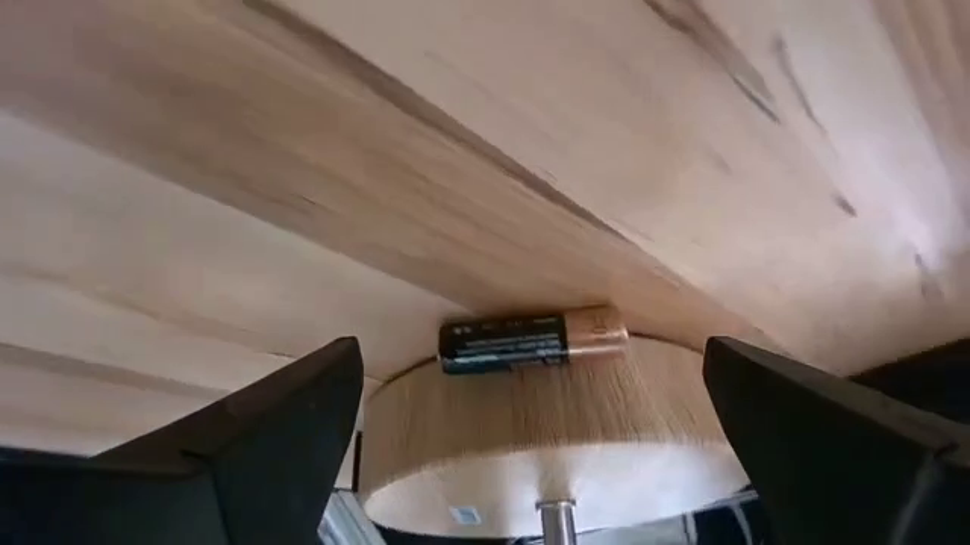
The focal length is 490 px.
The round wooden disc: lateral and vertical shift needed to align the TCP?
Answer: Right 1.7 cm / down 3.3 cm
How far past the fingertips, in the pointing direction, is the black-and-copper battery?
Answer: Approx. 2.3 cm
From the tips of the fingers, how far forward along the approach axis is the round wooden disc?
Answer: Approx. 1.4 cm
